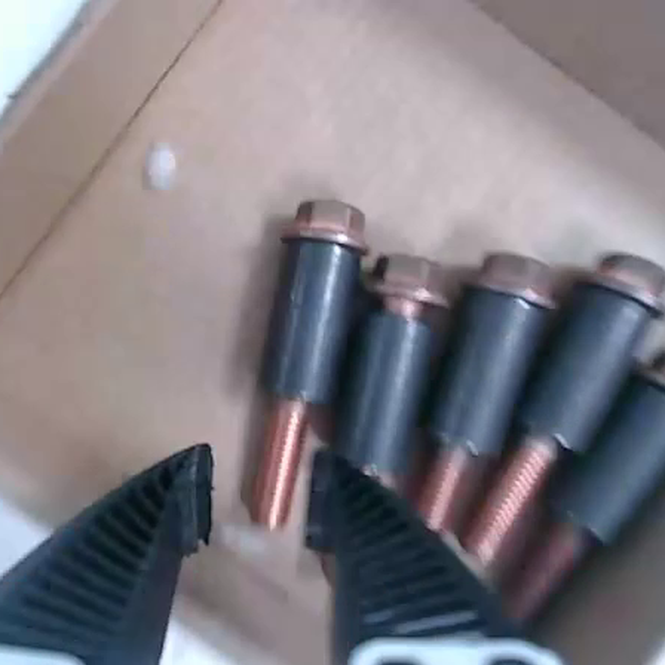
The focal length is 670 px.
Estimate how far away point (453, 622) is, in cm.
8.4
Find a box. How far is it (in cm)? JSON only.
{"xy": [64, 322], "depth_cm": 17.2}
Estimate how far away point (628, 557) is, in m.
0.148
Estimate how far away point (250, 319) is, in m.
0.171
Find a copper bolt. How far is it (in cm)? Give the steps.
Position in the image: (523, 481)
Opposite edges: (477, 556), (546, 439)
Size in pixels = sqrt((546 - 477)^2 + (556 - 439)^2) = 136 px
Physical size: about 3.2 cm
Distance = focal length * physical size / size in pixels = 670 * 3.2 / 136 = 15.8 cm
